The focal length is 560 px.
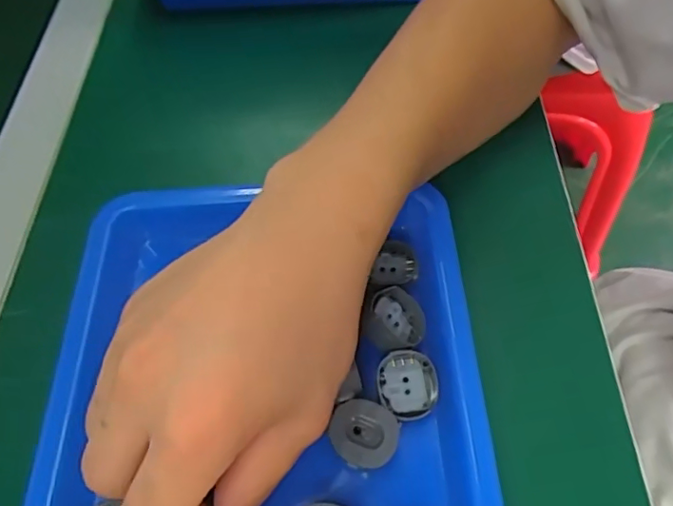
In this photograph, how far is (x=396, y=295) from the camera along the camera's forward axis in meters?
0.258

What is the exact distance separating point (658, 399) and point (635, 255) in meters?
0.860

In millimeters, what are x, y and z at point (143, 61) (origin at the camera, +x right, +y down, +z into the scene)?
(-153, -152, 442)

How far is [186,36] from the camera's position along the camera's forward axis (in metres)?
0.423

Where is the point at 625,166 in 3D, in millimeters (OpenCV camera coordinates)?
(427, -127, 823)

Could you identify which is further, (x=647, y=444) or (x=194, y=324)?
(x=647, y=444)

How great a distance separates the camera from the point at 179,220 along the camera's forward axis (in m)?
0.284

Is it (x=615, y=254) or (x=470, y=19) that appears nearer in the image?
(x=470, y=19)

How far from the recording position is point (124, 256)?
283mm

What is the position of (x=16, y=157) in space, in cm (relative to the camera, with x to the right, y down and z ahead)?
(-27.1, -8.1, 47.3)

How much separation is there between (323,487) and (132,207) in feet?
0.527

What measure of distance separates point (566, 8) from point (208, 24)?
0.253 metres

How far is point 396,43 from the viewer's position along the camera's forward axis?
0.267 metres

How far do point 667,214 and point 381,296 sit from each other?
107.2 cm

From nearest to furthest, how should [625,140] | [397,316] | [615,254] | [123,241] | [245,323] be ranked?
[245,323], [397,316], [123,241], [625,140], [615,254]

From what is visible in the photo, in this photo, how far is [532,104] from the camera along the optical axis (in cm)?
30.8

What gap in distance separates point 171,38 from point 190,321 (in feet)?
1.052

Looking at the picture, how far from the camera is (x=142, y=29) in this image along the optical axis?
1.370 ft

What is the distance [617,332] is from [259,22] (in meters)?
0.334

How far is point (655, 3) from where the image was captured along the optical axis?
0.240m

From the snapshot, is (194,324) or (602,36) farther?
(602,36)

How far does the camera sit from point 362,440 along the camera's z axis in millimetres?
227

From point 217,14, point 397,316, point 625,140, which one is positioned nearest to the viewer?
point 397,316
